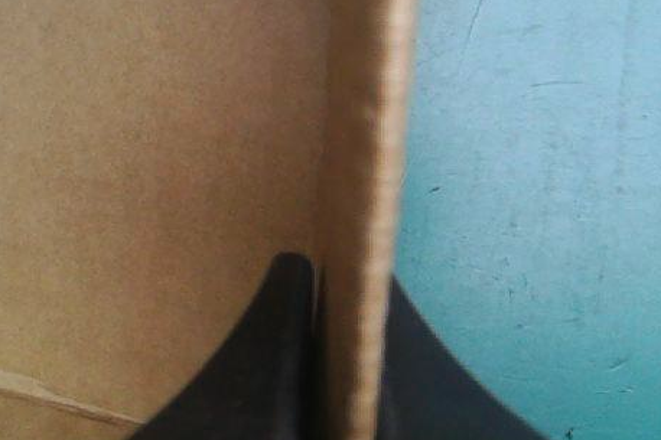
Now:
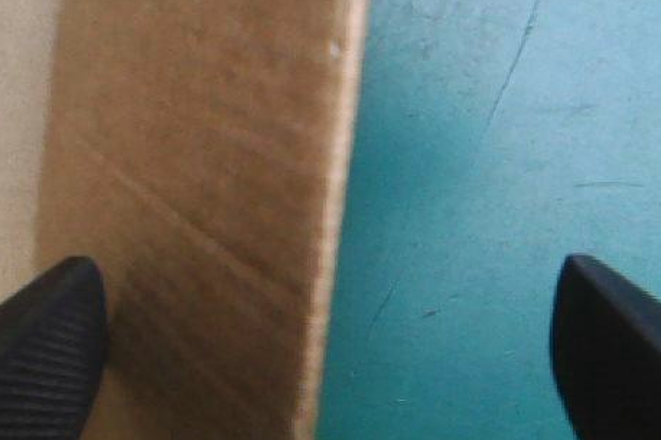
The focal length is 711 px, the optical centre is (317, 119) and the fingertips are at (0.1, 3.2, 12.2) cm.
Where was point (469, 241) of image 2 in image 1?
[460, 131]
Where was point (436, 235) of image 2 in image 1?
[435, 128]
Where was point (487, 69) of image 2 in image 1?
[462, 4]
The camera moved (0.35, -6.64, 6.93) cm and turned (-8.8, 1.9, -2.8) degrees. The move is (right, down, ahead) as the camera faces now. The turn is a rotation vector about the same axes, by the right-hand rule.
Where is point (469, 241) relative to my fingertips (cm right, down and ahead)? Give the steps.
Same point in image 1: (460, 131)
Lens distortion: small
Without the rotation = (460, 131) rotated by (8.8, -1.9, 2.8) degrees = (439, 28)
Shift in y = 28 - 241 = -213 px
Pixels from centre = 28 - 119 = -91 px
Depth = (focal length * move down - pixels from centre * move ahead) / shift = (711 * (-6.64) - (-91) * 6.93) / (-213) = (-4721.04 - (-630.63)) / (-213) = -4090.41 / (-213) = 19.2 cm
Right of the camera = (x - centre x) * depth / focal length = (469 - 317) * 19.2 / 711 = 4.1 cm
Down from the camera = (y - centre y) * depth / focal length = (241 - 119) * 19.2 / 711 = 3.3 cm
From the fingertips = (right, down, depth) - fingertips = (4.1, 3.3, 19.2) - (0.1, 3.2, 12.2) = (4.0, 0.1, 7.0) cm
Would closing now pinch that exact spot? no
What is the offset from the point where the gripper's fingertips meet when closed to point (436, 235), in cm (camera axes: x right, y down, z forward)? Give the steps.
Same point in image 1: (435, 128)
Lens distortion: small
Without the rotation = (435, 128) rotated by (8.8, -1.9, 2.8) degrees = (414, 24)
Shift in y = 24 - 235 = -211 px
Pixels from centre = 24 - 119 = -95 px
Depth = (focal length * move down - pixels from centre * move ahead) / shift = (711 * (-6.64) - (-95) * 6.93) / (-211) = (-4721.04 - (-658.35)) / (-211) = -4062.69 / (-211) = 19.3 cm
Right of the camera = (x - centre x) * depth / focal length = (436 - 317) * 19.3 / 711 = 3.2 cm
Down from the camera = (y - centre y) * depth / focal length = (235 - 119) * 19.3 / 711 = 3.1 cm
From the fingertips = (right, down, depth) - fingertips = (3.2, 3.1, 19.3) - (0.1, 3.2, 12.2) = (3.1, -0.1, 7.1) cm
Would closing now pinch that exact spot? no
